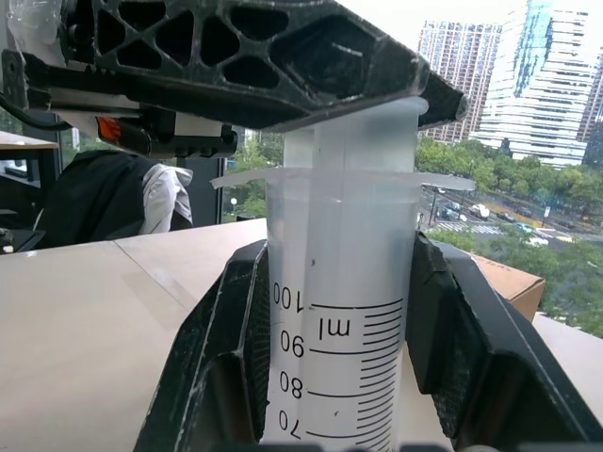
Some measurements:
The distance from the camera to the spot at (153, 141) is 11.3 cm.
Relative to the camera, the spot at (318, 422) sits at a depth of 8.5 cm.
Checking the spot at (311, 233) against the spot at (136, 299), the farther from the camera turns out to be the spot at (136, 299).
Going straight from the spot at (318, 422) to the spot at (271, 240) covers 4.3 cm.
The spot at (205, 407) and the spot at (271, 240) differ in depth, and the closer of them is the spot at (205, 407).
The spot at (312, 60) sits 6.4 cm from the camera.
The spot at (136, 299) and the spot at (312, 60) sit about 40.0 cm from each other.
